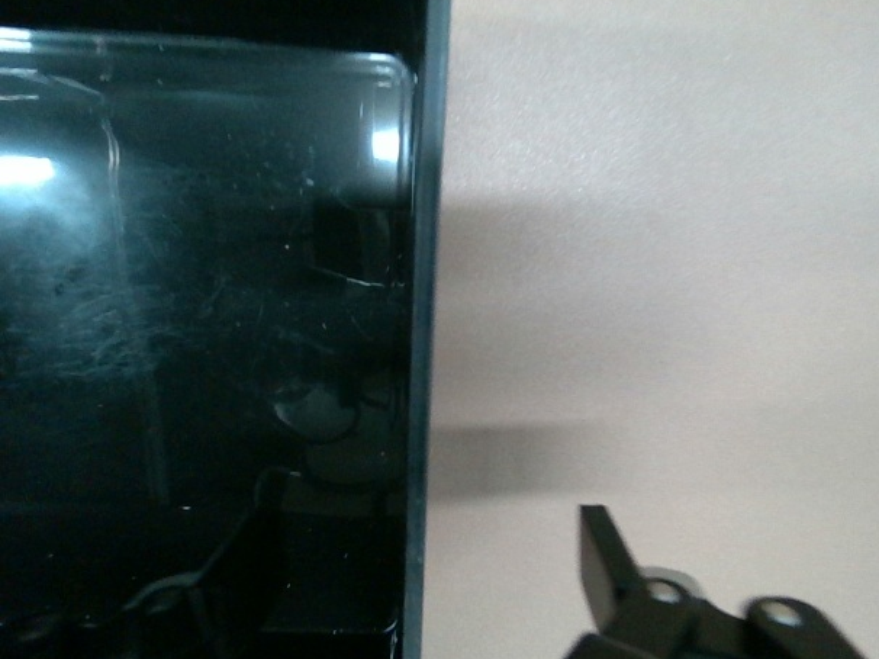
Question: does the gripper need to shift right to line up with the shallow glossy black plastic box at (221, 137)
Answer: nope

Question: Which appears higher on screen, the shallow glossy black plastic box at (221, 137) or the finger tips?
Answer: the shallow glossy black plastic box at (221, 137)

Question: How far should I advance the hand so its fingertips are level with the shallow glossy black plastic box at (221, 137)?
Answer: 1.1 inches

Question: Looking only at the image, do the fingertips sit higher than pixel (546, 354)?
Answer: nope

